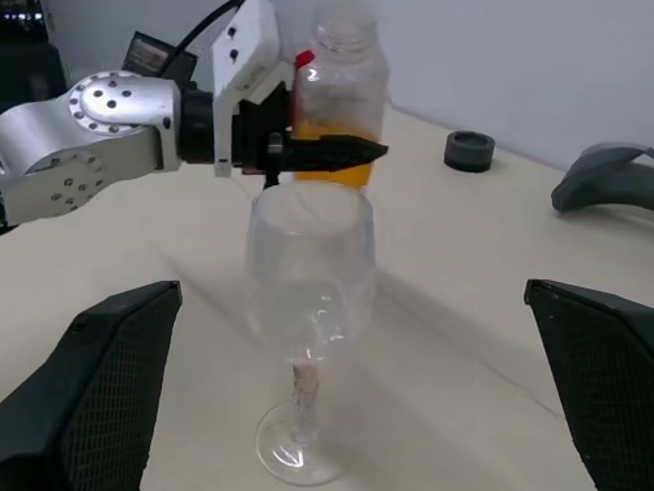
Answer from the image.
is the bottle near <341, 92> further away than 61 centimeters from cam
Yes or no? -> No.
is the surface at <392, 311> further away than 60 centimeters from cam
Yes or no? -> No.
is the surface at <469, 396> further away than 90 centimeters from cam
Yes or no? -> No.
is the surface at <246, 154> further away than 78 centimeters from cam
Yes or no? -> No.
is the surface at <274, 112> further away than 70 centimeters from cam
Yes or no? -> No.
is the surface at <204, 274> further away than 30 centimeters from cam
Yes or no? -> Yes.
